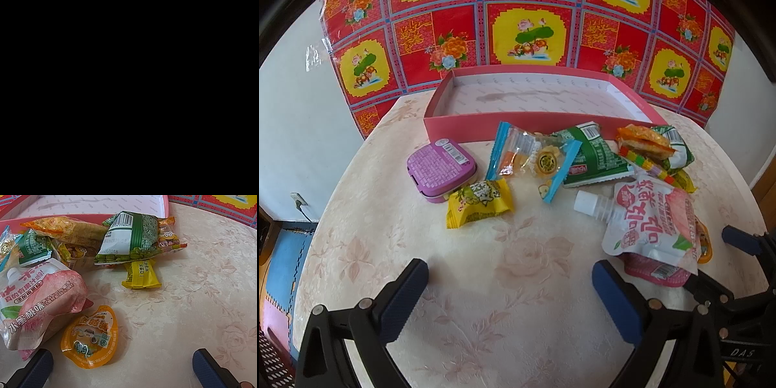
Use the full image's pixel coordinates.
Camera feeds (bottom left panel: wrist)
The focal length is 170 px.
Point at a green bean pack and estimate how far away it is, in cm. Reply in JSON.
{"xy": [132, 238], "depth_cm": 12.5}
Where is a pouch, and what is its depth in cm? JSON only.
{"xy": [41, 304], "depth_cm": 9.9}
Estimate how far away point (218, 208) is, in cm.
26.7
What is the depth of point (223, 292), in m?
0.147
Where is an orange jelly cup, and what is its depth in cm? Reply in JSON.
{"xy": [91, 337], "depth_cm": 10.2}
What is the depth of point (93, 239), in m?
0.138
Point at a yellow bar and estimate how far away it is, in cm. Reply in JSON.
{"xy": [142, 275], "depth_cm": 13.5}
